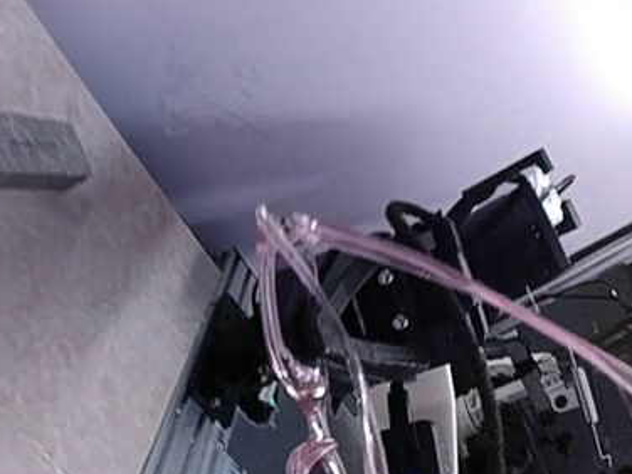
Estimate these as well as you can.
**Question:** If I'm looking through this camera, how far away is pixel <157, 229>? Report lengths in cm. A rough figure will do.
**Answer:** roughly 71 cm

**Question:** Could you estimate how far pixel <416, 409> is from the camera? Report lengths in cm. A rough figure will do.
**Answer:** roughly 28 cm

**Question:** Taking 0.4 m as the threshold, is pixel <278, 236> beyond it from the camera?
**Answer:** no

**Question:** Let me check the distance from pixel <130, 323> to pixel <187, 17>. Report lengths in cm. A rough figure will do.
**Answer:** roughly 41 cm

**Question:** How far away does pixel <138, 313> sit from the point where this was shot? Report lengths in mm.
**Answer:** roughly 591 mm

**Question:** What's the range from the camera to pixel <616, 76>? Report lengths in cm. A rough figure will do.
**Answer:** roughly 73 cm

